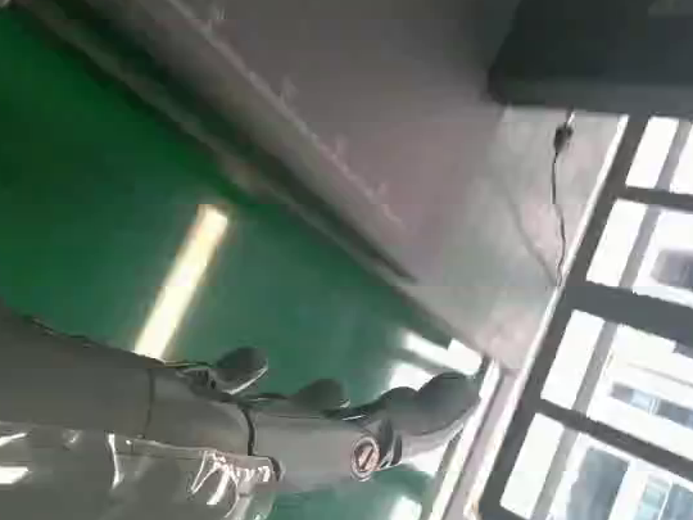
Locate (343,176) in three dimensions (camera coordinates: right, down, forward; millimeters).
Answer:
(-2, -47, 310)

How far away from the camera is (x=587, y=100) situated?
0.36 m

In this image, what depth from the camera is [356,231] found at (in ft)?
1.13

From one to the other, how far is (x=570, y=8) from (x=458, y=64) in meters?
0.09

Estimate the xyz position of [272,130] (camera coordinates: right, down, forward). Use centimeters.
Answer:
(-3.5, -6.1, 25.9)

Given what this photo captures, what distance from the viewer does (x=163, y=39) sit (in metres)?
0.20

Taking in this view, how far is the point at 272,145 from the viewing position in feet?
0.86

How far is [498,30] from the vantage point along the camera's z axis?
1.310ft

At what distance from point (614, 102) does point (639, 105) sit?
0.01m

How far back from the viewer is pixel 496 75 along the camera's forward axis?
0.40m

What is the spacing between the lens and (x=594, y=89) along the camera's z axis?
352mm

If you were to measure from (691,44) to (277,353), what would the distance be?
0.30m

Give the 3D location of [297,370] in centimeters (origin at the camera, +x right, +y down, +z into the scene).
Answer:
(-3.1, 6.8, 34.5)

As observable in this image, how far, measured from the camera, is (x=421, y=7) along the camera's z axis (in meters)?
0.33

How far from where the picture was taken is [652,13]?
343mm
